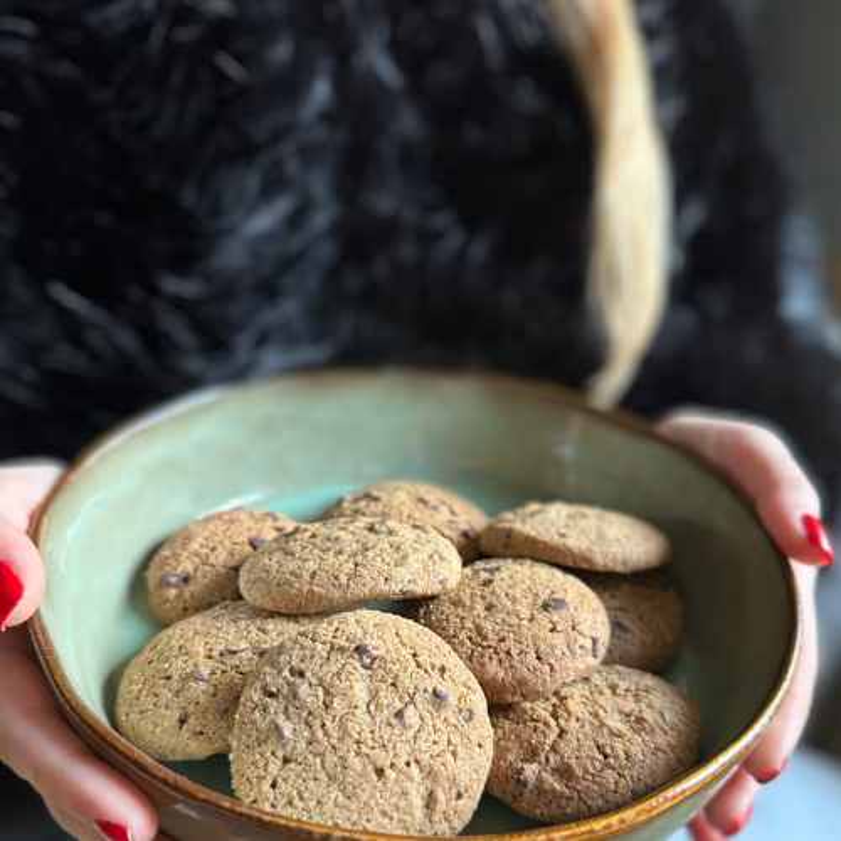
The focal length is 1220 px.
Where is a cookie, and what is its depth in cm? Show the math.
Pixel: (365, 729)
Endpoints: (238, 715), (490, 742)
Size in the image = √((490 − 238)² + (742 − 715)²) = 253 px
True size ≈ 6.2 cm
Depth = focal length × true size ÷ size in the image = 1220 × 6.2 ÷ 253 = 29.9 cm
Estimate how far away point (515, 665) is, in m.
0.323
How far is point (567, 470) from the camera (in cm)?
41.6
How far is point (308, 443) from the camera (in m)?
0.421
